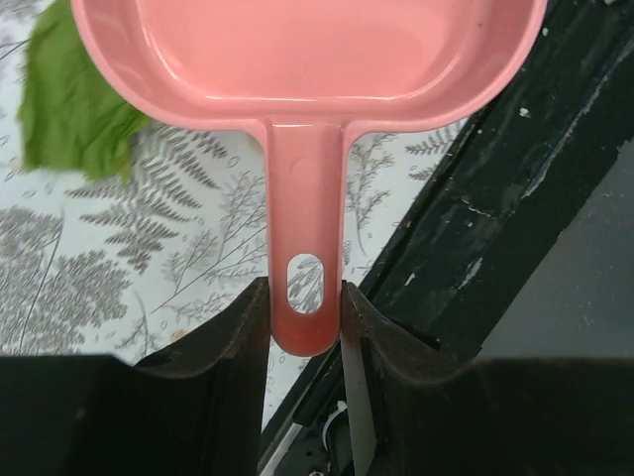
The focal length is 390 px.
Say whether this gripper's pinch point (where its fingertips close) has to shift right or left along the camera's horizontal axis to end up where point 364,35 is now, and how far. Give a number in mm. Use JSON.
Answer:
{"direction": "right", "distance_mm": 20}

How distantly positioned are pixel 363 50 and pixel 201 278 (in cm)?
20.0

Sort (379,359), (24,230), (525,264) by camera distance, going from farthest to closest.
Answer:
(525,264) > (24,230) > (379,359)

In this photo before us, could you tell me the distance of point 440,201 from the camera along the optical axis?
0.298m

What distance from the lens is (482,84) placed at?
116 millimetres

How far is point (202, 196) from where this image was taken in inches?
10.25

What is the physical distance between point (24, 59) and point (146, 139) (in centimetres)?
7.4

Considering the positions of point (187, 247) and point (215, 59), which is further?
point (187, 247)

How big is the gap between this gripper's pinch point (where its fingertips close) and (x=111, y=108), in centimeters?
16.2

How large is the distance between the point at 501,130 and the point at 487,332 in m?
0.176

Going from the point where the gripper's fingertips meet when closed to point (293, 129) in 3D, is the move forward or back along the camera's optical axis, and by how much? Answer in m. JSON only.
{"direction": "back", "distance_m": 0.030}

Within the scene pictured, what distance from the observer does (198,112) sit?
0.124m

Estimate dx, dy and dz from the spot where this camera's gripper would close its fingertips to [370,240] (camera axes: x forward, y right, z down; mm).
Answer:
(144, 48, -19)

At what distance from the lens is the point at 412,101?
0.133m

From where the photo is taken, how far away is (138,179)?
249mm

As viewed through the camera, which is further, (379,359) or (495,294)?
(495,294)

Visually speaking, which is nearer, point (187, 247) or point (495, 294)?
point (187, 247)

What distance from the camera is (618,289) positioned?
0.354 meters

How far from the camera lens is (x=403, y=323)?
13.03 inches

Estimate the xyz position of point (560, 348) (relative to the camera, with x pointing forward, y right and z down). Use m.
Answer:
(0.370, 0.242, 0.103)

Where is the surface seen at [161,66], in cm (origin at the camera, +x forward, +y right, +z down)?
(13.1, -5.0, -5.9)

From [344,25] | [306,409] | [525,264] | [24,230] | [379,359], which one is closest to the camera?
[379,359]

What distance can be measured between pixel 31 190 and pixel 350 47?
8.68 inches

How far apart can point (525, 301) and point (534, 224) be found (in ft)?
0.240

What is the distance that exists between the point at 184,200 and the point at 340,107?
0.522 ft

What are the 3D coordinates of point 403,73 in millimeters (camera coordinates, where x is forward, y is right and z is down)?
(133, 33, -58)

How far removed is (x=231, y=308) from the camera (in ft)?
0.360
